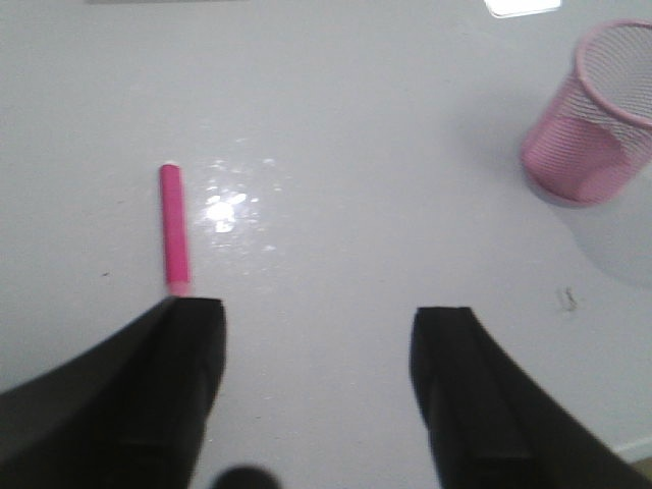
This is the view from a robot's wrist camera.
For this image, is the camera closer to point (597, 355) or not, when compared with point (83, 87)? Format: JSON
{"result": true}
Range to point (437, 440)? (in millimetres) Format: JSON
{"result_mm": 91}
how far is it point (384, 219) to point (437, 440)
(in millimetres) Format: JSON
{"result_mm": 277}
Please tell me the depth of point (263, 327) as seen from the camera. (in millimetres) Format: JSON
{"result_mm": 326}
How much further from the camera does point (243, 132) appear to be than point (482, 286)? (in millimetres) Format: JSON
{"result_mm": 57}
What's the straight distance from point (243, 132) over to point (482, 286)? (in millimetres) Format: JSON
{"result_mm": 215}
